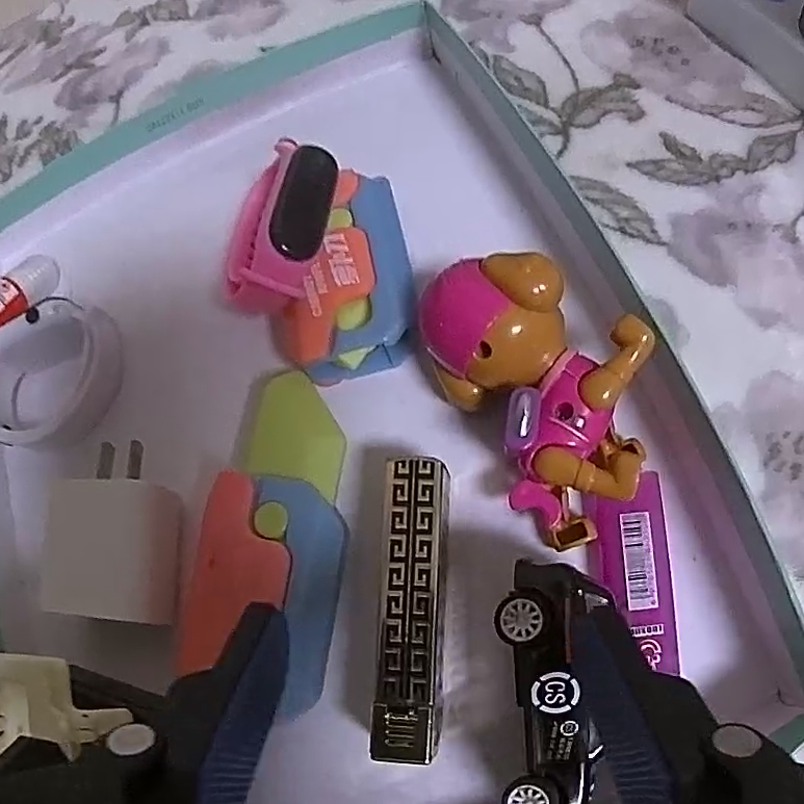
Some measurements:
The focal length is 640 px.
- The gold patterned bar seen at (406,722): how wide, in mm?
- around 16mm
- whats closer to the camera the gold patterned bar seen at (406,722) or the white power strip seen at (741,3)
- the gold patterned bar
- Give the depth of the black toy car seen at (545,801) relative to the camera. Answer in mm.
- around 124mm
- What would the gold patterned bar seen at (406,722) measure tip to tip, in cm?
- around 7.7cm
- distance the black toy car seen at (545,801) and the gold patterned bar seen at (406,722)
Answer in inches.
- around 1.5in
